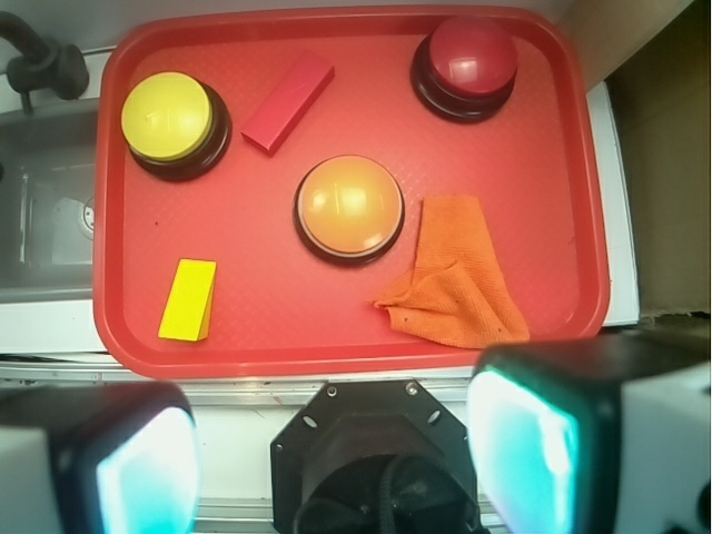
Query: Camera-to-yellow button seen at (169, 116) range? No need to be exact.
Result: Estimated at 27 centimeters.
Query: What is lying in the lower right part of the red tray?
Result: an orange cloth
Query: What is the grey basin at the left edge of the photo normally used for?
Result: It is used for washing things such as dishes or hands.
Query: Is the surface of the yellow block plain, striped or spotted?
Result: plain
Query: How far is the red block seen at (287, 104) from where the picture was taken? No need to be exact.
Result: The depth is 29 centimeters.
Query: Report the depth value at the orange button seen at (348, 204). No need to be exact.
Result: The depth is 28 centimeters.
